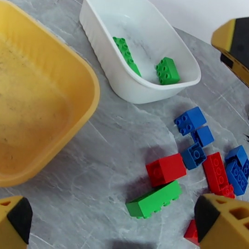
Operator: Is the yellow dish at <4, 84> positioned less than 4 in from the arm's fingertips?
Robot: no
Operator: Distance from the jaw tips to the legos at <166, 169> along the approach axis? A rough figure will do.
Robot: 11 cm
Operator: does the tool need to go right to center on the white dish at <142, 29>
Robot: yes
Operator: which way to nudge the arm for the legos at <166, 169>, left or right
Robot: right
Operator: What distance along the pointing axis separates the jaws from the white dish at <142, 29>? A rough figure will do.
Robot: 37 cm
